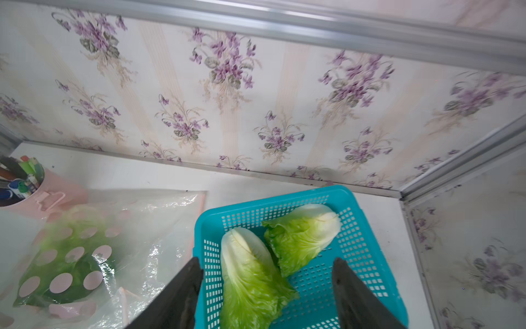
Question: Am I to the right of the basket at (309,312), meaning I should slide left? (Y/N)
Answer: N

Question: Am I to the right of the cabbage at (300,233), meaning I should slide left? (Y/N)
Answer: N

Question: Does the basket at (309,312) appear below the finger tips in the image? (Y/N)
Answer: Y.

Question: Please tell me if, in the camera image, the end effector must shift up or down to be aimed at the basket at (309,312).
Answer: Down, in its own frame.

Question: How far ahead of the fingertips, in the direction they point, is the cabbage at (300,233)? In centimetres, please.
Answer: 21.7 cm ahead.

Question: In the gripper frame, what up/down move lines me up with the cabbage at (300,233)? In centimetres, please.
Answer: Move 20.2 cm down.

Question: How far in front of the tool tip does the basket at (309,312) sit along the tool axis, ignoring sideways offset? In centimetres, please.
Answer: The basket at (309,312): 15.6 cm.

